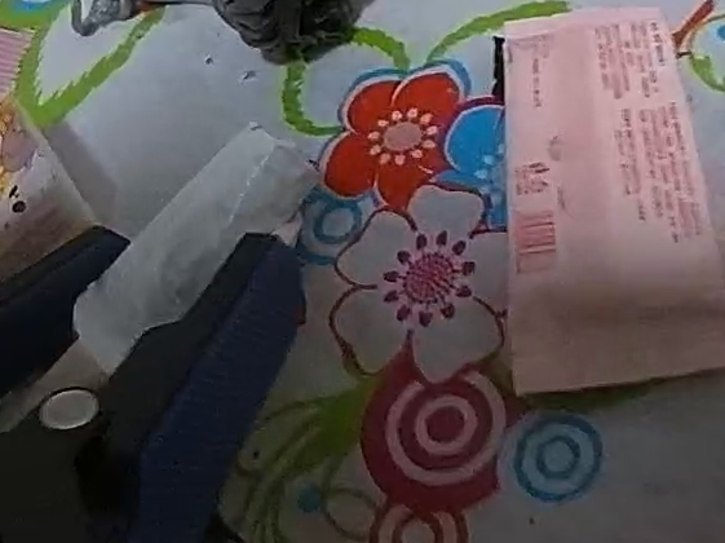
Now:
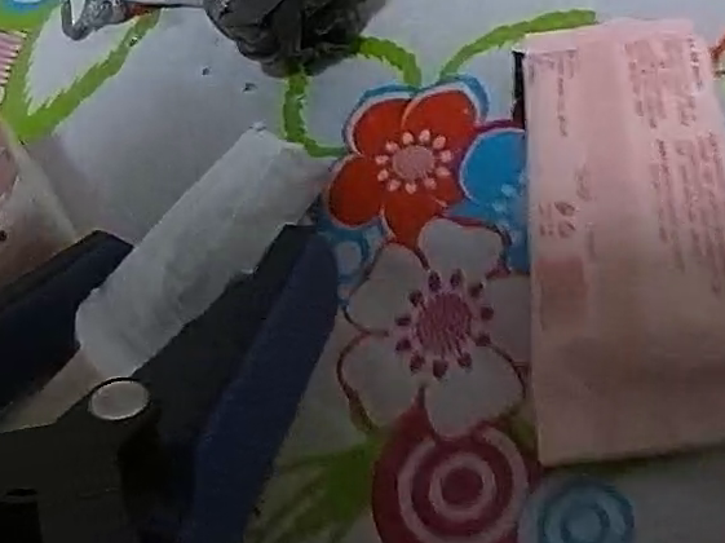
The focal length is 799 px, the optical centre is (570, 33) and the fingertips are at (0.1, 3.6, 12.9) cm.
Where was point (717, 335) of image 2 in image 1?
[678, 280]
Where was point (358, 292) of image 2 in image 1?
[349, 252]
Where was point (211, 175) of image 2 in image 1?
[205, 173]
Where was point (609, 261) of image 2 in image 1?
[579, 217]
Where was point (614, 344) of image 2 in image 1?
[584, 289]
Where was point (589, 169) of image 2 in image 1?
[561, 138]
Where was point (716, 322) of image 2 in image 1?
[677, 268]
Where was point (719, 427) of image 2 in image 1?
[679, 362]
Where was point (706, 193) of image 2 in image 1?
[666, 154]
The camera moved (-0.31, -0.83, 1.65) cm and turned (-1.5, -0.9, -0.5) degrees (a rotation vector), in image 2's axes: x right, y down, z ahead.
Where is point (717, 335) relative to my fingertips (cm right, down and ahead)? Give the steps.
In image 1: (678, 280)
Lens distortion: too large to triangulate
Depth ≈ 12.0 cm
Right of the camera ≈ 2.4 cm
Down from the camera ≈ 4.8 cm
From the fingertips = (right, down, depth) − fingertips = (2.4, 4.8, 12.0) − (0.1, 3.6, 12.9) = (2.3, 1.2, -0.9) cm
Between the fingers? maybe
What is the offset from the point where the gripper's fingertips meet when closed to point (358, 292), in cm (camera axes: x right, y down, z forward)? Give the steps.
In image 1: (349, 252)
Lens distortion: noticeable, but triangulation still works here
Without the rotation = (349, 252) rotated by (1.5, 0.9, 0.5) degrees = (362, 227)
Shift in y = 227 − 292 = -65 px
Pixels from centre = 227 − 33 = 194 px
Depth = (focal length × move down − pixels from centre × move ahead) ÷ shift = (799 × (-0.83) − 194 × 1.65) ÷ (-65) = (-663.17 − 320.1) ÷ (-65) = -983.27 ÷ (-65) = 15.1 cm
Right of the camera ≈ -4.3 cm
Down from the camera ≈ 5.2 cm
From the fingertips = (right, down, depth) − fingertips = (-4.3, 5.2, 15.1) − (0.1, 3.6, 12.9) = (-4.4, 1.6, 2.2) cm
Between the fingers? no
